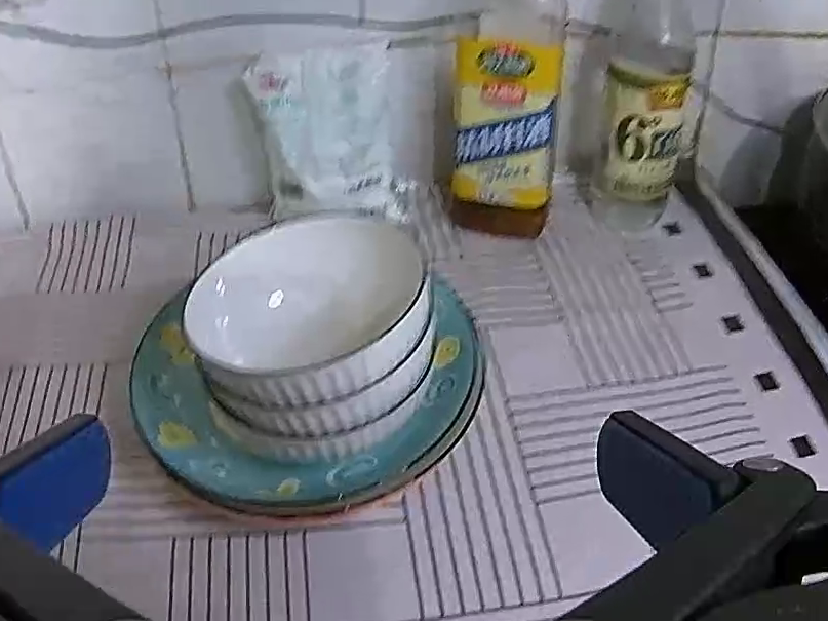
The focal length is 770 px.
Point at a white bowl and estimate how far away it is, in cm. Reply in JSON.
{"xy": [314, 305], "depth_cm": 40.4}
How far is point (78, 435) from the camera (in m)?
0.122
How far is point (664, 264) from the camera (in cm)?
55.5
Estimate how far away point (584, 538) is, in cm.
38.4
